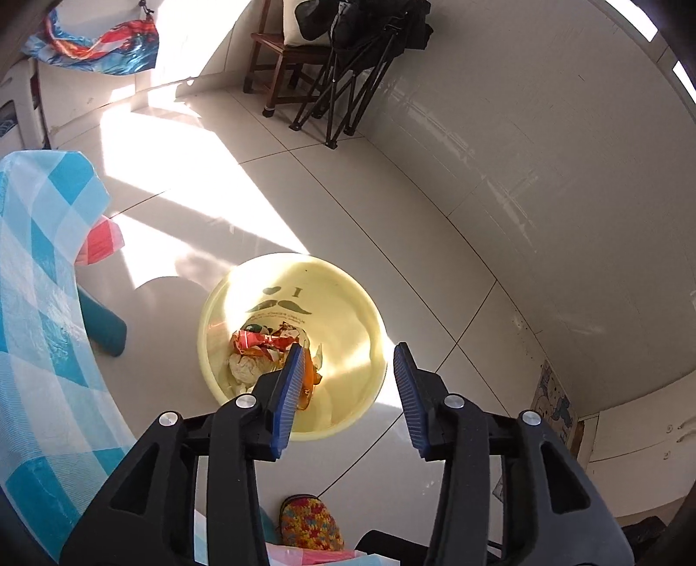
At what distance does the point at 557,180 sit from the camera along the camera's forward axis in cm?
58.5

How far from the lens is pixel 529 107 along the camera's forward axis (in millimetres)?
525

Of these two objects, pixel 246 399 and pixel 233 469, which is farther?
pixel 246 399

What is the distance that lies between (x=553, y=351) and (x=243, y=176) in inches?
50.71

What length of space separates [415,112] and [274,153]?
1.718ft

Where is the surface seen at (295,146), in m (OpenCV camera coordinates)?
(-0.170, -0.457, 0.808)

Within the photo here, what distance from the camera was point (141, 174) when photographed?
54.3 cm

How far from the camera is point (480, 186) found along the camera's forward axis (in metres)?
0.80

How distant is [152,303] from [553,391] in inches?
53.06

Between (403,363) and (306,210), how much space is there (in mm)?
650

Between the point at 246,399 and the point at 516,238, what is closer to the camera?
the point at 246,399

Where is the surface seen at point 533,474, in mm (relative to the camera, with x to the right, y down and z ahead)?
(47, 49, 42)

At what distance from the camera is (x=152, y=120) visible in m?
0.64

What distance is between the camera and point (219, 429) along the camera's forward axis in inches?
2.42

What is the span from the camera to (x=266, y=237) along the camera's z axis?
61.0 cm

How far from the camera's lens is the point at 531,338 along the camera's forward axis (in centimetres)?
85.2

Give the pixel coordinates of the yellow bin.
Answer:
(370,314)

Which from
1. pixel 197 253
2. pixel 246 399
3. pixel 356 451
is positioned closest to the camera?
pixel 246 399

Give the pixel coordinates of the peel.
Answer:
(308,377)
